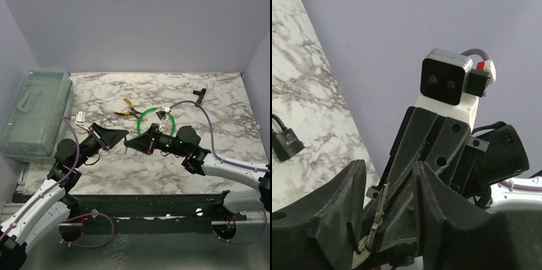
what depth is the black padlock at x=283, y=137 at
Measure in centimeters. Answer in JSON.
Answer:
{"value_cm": 46.4}
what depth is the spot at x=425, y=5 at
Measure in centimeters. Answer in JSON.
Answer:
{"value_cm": 76.8}
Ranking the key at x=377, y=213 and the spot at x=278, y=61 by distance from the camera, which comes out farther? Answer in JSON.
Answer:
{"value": "spot at x=278, y=61"}
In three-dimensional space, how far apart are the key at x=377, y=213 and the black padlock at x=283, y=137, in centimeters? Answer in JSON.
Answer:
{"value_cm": 36.9}
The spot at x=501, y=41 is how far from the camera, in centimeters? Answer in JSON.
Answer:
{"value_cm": 74.0}
